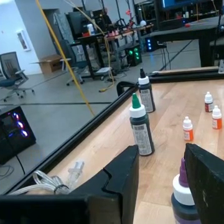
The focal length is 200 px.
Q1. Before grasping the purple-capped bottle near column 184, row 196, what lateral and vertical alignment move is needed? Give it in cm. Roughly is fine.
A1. 3 cm right and 10 cm down

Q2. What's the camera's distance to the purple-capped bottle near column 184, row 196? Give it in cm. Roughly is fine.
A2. 21 cm

